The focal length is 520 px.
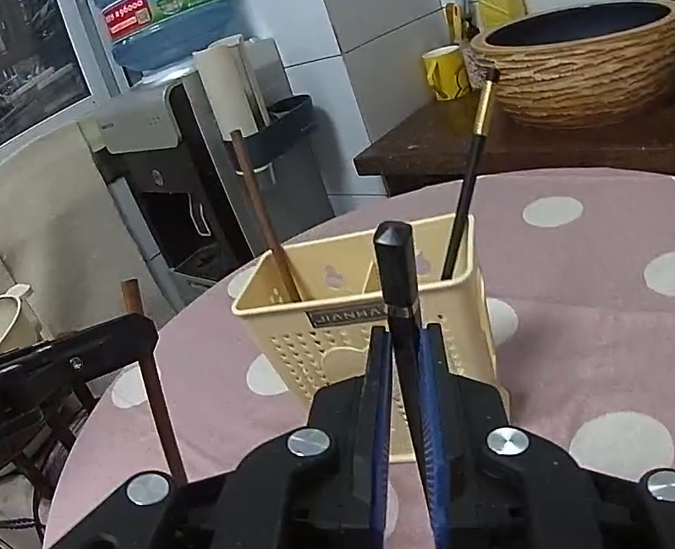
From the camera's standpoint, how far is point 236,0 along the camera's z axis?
96.1 centimetres

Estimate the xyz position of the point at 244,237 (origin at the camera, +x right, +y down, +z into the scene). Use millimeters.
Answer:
(-178, -69, 987)

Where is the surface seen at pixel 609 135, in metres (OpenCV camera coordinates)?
(0.389, -0.194, 0.655)

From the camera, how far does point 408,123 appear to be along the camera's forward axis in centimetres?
100.1

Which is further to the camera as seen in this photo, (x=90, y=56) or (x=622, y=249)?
(x=90, y=56)

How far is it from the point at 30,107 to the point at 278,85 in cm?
58.5

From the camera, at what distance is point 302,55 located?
0.947 meters

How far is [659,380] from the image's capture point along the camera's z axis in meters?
0.317

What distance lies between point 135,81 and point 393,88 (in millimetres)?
613

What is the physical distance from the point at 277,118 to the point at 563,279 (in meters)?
0.614

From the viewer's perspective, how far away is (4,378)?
0.131 m

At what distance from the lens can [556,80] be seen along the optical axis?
25.57 inches

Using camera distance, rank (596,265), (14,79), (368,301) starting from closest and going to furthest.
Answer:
(368,301) < (596,265) < (14,79)

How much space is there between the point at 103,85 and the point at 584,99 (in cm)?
101.0

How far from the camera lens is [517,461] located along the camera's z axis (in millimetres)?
73

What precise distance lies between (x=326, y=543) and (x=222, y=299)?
0.604 metres

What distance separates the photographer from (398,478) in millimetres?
344

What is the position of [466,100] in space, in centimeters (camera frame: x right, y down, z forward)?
(26.3, -35.8, 100.7)

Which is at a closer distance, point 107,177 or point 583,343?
point 583,343

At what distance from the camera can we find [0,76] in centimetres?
94.2

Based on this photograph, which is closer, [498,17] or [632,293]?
[632,293]

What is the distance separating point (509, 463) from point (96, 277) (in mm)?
1166

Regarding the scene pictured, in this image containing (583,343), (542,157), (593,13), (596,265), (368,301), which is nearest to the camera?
(368,301)
